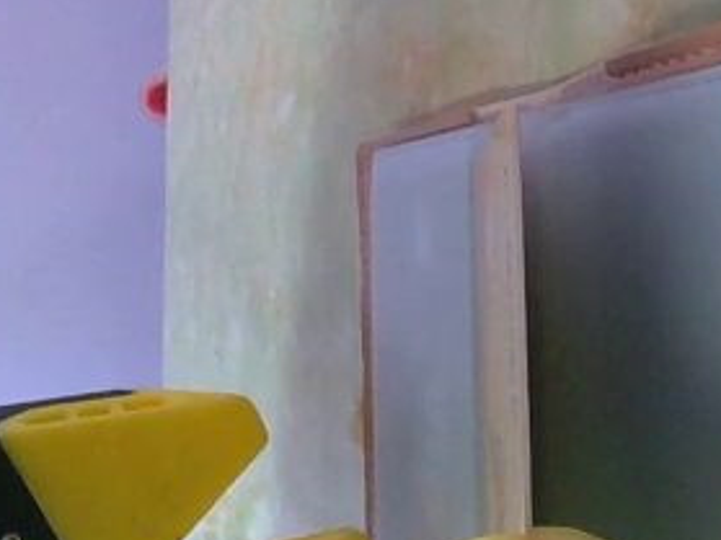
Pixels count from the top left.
- farther target (point (417, 169), point (624, 363)): point (417, 169)
- point (94, 21) to the grey pockets at (711, 342) dist: 61.2 cm
- the grey pockets at (711, 342) z distance from camera: 10.0 cm
- point (303, 499) to point (711, 432) straight line: 20.4 cm
- point (303, 499) depth (from camera): 29.3 cm
